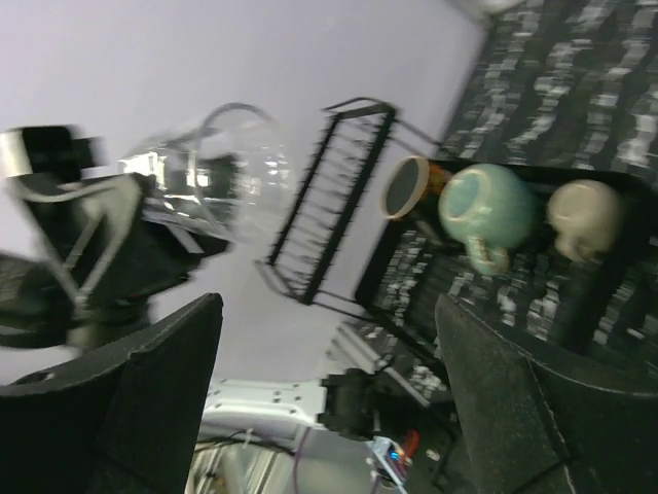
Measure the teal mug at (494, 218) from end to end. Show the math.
True size ~ 11.8 cm
Opposite edges: (459, 173), (516, 247)
Size in pixels = sqrt((516 - 459)**2 + (247 - 173)**2) = 93 px
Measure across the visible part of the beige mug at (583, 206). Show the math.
True size ~ 7.8 cm
Opposite edges: (576, 180), (596, 254)
Size in pixels = sqrt((596 - 576)**2 + (254 - 180)**2) = 77 px
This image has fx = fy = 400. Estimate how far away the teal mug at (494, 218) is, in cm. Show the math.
Depth = focal length * true size / size in pixels = 400 * 11.8 / 93 = 50.8 cm
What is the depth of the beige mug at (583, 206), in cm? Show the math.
Depth = focal length * true size / size in pixels = 400 * 7.8 / 77 = 40.5 cm
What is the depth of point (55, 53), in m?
0.616
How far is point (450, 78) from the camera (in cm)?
84.9
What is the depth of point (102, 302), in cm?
22.0
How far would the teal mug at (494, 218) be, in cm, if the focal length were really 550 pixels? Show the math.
Depth = focal length * true size / size in pixels = 550 * 11.8 / 93 = 69.8 cm
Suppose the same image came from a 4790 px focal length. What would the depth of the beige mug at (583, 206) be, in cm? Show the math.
Depth = focal length * true size / size in pixels = 4790 * 7.8 / 77 = 485.2 cm
